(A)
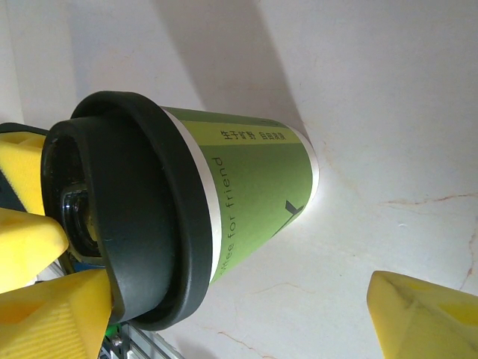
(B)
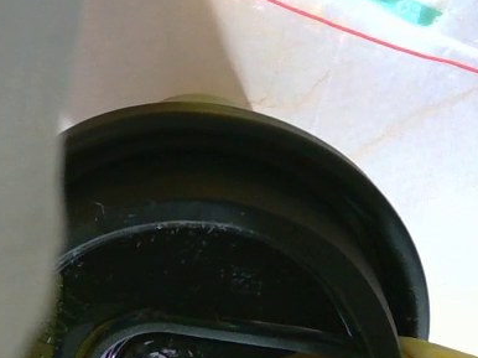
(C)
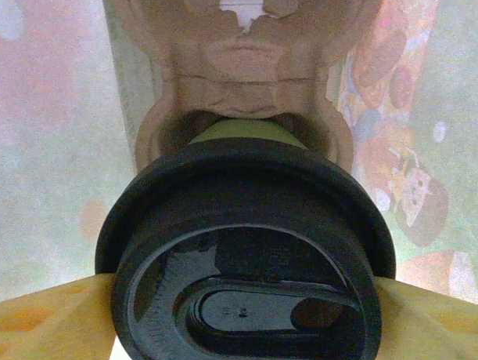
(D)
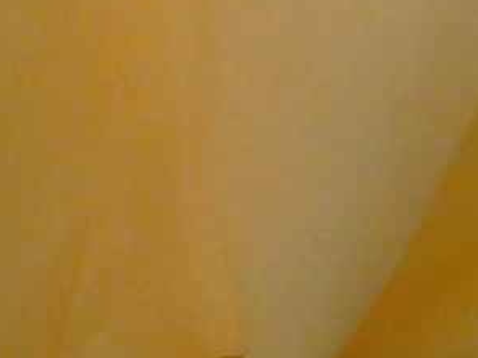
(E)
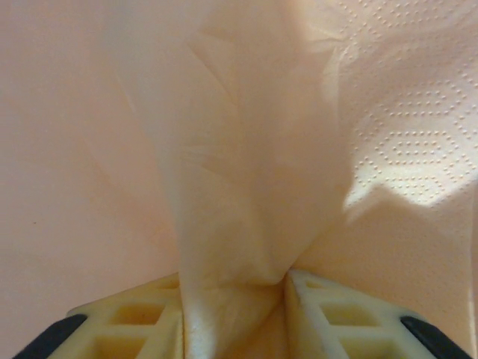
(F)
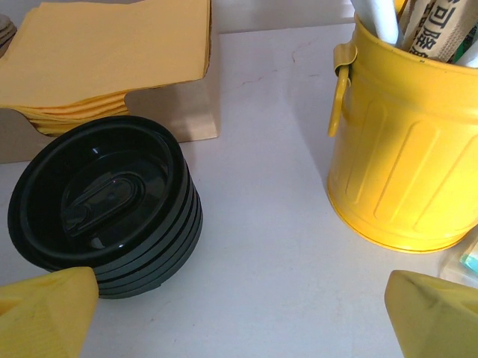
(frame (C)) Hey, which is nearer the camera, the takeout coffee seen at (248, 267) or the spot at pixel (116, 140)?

takeout coffee seen at (248, 267)

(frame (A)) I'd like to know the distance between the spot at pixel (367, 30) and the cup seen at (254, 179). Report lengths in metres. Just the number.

0.097

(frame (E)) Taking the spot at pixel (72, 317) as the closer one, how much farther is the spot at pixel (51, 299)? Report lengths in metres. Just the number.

0.033

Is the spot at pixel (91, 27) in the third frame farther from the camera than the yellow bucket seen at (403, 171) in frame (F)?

yes

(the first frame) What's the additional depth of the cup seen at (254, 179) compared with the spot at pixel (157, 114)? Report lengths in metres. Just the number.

0.022

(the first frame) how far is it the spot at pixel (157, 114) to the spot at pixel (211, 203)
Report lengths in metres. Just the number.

0.032

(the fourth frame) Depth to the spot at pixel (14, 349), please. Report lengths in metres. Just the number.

0.133

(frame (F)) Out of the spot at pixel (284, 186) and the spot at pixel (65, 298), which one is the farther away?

spot at pixel (284, 186)

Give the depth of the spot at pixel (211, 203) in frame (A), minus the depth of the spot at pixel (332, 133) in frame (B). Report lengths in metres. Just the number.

-0.103

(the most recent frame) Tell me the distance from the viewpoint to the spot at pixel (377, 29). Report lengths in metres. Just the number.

0.103

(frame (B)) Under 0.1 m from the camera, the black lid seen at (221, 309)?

yes

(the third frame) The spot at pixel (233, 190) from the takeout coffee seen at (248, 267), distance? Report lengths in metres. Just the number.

0.019

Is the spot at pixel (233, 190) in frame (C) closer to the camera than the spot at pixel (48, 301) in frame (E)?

yes

